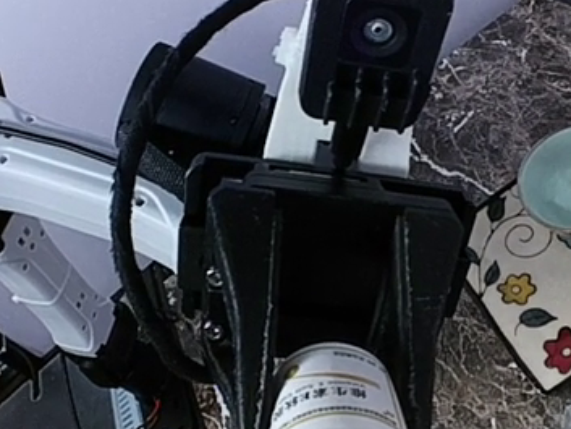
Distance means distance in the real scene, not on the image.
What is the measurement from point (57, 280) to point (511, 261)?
16.61 inches

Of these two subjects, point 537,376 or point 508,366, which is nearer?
point 537,376

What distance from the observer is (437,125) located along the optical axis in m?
0.674

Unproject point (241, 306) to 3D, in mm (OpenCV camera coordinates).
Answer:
(-11, 23, 140)

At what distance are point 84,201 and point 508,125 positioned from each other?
486 millimetres

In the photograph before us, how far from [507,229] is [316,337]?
1.268 ft

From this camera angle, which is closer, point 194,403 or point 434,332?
point 434,332

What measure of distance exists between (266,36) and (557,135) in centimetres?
39.7

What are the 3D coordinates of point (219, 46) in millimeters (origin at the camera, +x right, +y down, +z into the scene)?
(-88, -215, 688)

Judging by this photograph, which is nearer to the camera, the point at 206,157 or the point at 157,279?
the point at 206,157

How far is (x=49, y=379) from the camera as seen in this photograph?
2.649 feet

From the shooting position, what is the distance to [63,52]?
0.632 meters

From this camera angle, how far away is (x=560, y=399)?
396mm

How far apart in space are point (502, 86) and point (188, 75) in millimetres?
521

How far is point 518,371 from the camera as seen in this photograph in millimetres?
433

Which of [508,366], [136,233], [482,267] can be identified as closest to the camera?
[136,233]

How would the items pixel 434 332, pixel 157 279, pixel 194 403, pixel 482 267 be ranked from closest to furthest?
pixel 434 332, pixel 482 267, pixel 194 403, pixel 157 279

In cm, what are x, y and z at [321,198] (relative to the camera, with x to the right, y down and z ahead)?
(1.1, -0.5, 17.0)

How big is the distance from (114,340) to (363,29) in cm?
50.8

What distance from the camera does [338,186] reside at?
6.94 inches

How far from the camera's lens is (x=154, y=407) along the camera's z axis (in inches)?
25.00

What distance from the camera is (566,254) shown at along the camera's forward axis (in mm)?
459

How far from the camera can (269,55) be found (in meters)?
0.715
